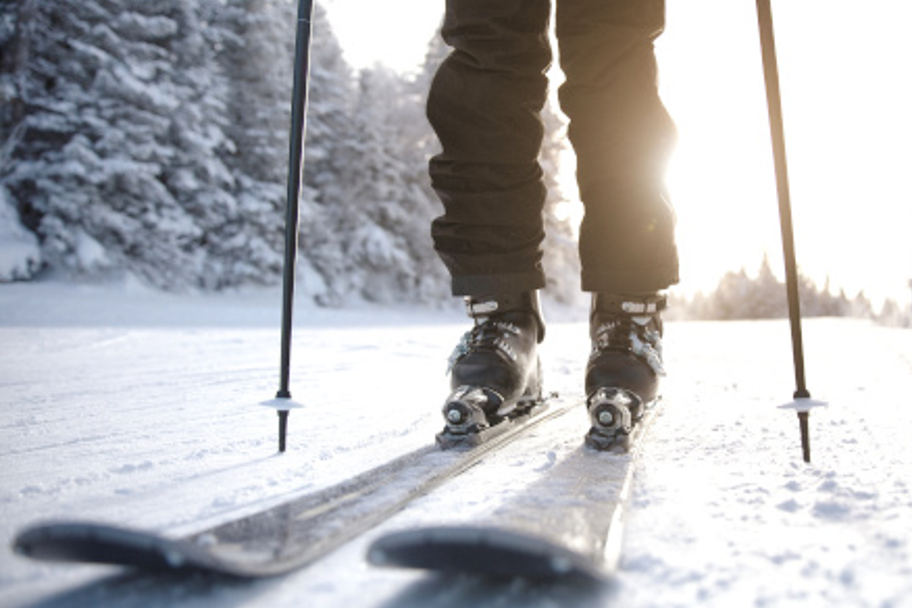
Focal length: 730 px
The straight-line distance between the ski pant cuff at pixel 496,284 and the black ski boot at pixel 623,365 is 9.4 inches.
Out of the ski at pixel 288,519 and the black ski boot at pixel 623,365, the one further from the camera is the black ski boot.
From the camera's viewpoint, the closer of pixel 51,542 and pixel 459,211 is pixel 51,542.
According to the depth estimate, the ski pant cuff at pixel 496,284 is 44.4 inches from the camera.
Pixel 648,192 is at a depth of 44.6 inches.
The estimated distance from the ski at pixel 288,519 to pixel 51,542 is 6.8 inches.
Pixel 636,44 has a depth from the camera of 45.2 inches.
